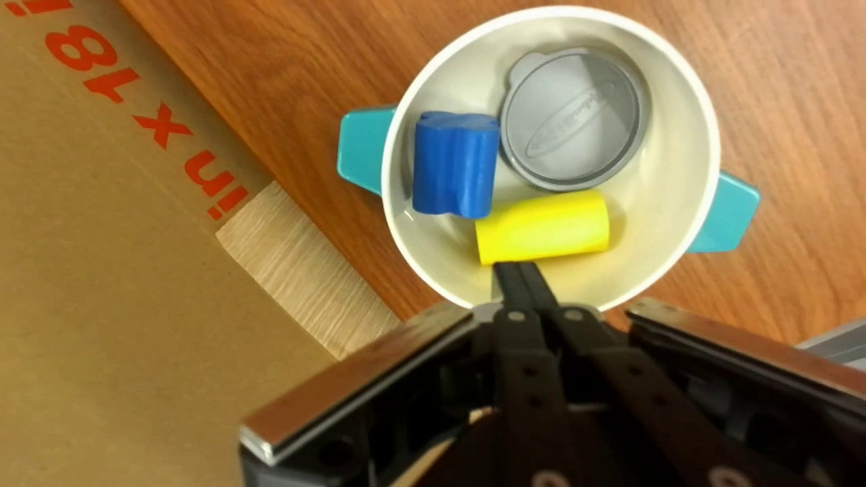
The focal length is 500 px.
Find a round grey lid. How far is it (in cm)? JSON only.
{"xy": [576, 119], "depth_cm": 23.5}
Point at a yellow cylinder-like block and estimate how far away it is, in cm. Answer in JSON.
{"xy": [545, 227], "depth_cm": 23.2}
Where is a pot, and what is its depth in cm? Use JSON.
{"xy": [687, 175], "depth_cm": 19.9}
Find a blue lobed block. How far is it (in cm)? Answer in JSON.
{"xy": [454, 168], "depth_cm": 21.3}
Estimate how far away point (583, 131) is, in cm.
23.6
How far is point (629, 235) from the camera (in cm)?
23.0
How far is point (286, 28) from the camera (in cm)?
23.3
